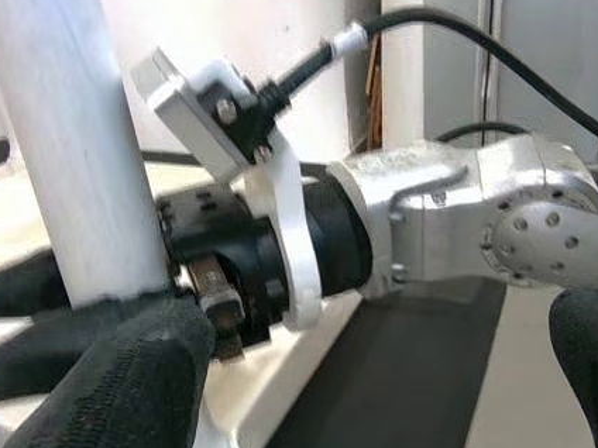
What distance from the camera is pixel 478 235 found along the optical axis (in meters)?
0.223

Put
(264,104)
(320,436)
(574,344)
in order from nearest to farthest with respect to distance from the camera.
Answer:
(574,344)
(264,104)
(320,436)

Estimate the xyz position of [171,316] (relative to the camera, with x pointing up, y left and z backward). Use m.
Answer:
(-0.014, 0.020, -0.091)

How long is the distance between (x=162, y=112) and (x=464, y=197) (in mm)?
114

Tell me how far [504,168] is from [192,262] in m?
0.125

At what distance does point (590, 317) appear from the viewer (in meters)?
0.081

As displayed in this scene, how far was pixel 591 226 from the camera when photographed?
0.706 ft

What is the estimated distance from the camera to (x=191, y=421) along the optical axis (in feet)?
0.292

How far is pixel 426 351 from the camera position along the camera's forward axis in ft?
1.305

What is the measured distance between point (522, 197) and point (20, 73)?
0.574 ft

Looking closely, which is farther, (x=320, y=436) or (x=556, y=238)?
(x=320, y=436)

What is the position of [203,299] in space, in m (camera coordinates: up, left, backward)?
(-0.026, 0.032, -0.200)

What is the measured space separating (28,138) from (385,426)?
10.00 inches

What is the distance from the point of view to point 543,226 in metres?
0.216

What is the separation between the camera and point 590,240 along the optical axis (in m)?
0.217

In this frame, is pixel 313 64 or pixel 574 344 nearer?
pixel 574 344

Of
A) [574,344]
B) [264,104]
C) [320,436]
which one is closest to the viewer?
[574,344]

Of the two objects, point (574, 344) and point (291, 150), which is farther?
point (291, 150)

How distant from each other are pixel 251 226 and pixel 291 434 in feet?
0.603

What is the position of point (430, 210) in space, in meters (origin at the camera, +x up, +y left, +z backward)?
(0.005, -0.051, -0.217)

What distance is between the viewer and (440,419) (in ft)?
1.110

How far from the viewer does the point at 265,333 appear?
21.7cm

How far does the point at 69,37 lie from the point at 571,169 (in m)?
0.180
